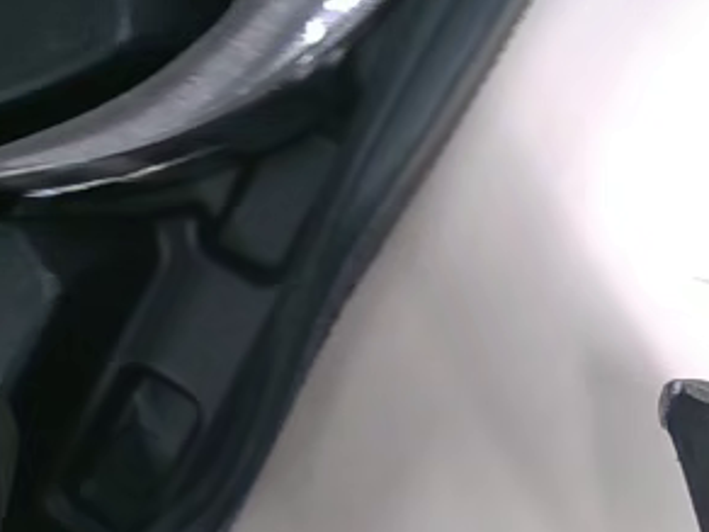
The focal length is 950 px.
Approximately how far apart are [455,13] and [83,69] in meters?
0.04

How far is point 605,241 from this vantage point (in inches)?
4.76

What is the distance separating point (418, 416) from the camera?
0.12 meters

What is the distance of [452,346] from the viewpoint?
4.89 inches

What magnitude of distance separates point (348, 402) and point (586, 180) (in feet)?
0.14

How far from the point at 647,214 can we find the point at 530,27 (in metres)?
0.03

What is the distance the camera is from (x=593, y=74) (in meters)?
0.12

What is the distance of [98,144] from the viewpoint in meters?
0.11

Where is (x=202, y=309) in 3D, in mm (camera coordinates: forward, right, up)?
(120, -19, -6)

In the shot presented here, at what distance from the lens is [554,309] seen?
12.2 cm

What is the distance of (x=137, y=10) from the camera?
116 millimetres

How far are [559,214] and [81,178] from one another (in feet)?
0.20

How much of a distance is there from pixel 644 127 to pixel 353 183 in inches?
1.53

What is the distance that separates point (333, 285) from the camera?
0.352ft

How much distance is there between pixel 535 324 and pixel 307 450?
34 millimetres

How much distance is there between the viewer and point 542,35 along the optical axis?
0.406 ft

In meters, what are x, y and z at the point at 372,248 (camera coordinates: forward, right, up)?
(0.110, 0.002, 0.002)

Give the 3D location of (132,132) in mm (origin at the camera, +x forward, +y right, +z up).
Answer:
(112, -26, 16)
